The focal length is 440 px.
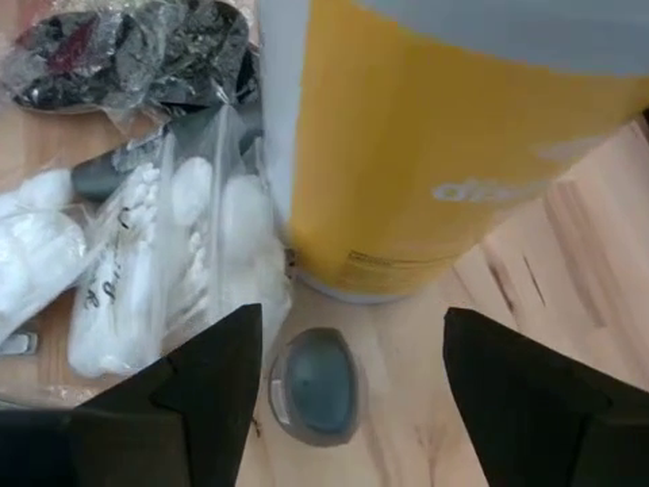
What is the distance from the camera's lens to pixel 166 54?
26.4 cm

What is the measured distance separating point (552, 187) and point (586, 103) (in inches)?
8.79

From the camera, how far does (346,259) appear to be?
0.178m

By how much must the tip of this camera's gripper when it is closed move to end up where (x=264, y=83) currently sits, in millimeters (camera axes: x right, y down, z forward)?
(-25, -65, 15)

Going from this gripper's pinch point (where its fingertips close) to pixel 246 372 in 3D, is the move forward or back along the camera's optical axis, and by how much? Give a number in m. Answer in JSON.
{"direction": "back", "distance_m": 0.021}

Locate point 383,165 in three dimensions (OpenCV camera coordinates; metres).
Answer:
(0.015, -0.019, 0.110)

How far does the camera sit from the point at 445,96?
83mm

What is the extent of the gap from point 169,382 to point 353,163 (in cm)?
7.1

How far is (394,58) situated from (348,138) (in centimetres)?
2.9

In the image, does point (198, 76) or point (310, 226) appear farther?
point (198, 76)

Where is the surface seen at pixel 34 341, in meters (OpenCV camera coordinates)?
(-0.151, 0.051, 0.222)

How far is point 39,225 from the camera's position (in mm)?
210

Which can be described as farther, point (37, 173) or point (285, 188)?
point (37, 173)

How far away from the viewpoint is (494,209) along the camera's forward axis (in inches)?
5.01

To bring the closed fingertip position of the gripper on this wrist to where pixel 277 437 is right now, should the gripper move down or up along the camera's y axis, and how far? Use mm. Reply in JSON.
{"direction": "down", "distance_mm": 79}

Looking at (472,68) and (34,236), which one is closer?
(472,68)

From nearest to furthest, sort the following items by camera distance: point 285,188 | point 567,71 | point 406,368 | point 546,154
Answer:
point 567,71
point 546,154
point 285,188
point 406,368

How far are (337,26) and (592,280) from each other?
250mm

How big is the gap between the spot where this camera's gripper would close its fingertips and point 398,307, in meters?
0.143

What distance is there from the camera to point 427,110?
0.286 feet

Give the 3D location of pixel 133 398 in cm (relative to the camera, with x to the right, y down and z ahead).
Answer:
(-2.7, 2.1, 6.0)

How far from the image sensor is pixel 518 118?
0.085m

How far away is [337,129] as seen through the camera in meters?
0.105

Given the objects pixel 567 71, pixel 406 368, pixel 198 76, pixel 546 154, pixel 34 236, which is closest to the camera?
pixel 567 71

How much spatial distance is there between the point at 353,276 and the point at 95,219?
0.442 ft

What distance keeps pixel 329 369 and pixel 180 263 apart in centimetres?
7.9

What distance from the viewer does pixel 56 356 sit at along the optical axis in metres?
0.221
